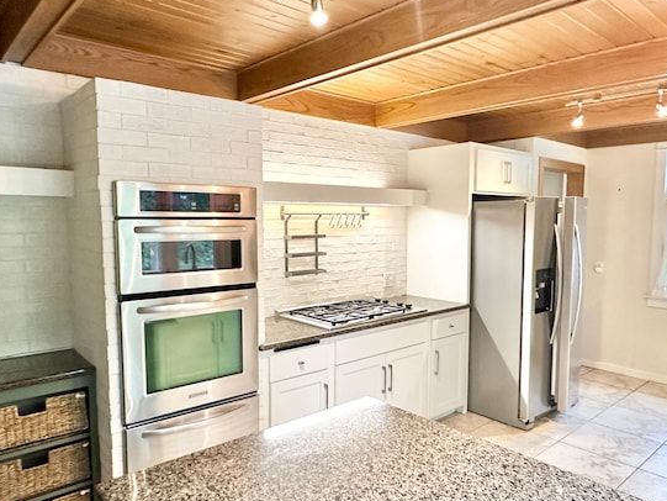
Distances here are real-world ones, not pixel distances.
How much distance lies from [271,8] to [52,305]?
190cm

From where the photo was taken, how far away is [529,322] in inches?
149

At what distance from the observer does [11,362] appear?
2545mm

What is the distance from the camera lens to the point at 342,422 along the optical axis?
5.47 ft

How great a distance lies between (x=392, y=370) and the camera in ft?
11.7

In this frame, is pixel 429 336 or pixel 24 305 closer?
pixel 24 305

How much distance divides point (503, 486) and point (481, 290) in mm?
2958

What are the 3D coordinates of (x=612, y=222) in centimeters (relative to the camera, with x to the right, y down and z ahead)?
(294, -29, 516)

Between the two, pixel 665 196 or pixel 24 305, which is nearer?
pixel 24 305

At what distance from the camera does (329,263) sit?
13.1 ft

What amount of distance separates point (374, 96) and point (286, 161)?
2.95 ft

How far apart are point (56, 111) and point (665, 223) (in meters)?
5.14

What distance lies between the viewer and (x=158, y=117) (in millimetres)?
2478

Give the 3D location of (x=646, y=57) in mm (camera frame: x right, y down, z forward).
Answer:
(1709, -1052, 2679)

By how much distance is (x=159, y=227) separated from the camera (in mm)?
2431

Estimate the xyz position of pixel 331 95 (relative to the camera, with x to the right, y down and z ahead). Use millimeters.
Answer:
(-16, -1198, 3886)

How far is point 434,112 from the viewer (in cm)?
375

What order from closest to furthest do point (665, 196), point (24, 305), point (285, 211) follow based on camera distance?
point (24, 305) → point (285, 211) → point (665, 196)

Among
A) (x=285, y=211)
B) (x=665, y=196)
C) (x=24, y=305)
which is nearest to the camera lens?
(x=24, y=305)

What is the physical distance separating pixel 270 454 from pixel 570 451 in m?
2.87

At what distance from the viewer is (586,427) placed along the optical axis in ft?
12.6

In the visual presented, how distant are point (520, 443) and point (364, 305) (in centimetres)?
153

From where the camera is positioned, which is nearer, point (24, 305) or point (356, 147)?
point (24, 305)
